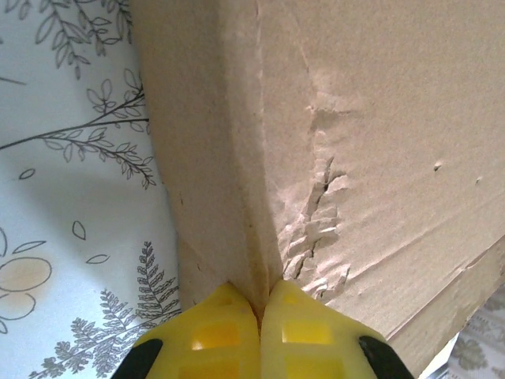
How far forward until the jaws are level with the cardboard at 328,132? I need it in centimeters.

4.0cm

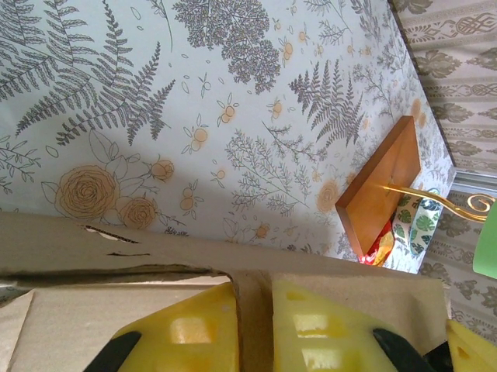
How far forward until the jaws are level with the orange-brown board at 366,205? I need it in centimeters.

32.3cm

